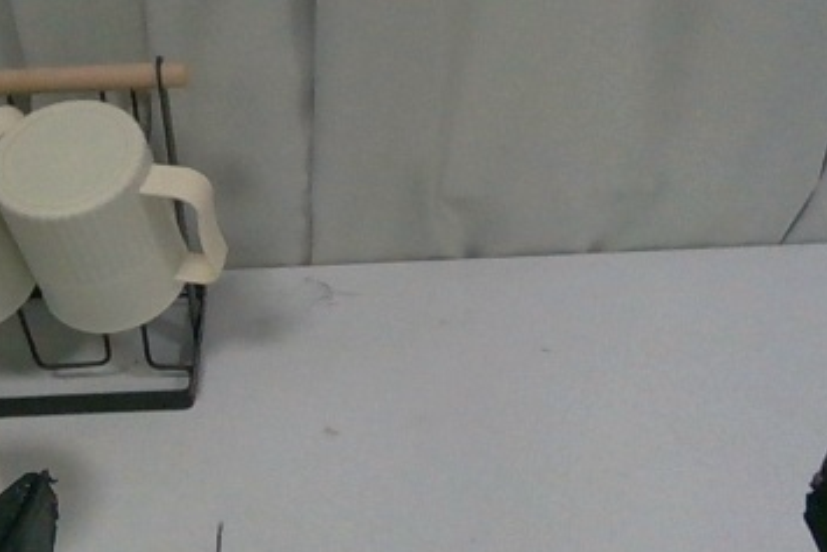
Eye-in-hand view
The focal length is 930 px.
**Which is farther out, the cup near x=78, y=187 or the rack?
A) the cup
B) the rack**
B

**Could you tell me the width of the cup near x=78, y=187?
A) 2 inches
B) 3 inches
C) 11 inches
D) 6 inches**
B

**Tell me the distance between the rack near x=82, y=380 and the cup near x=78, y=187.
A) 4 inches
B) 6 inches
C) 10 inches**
B

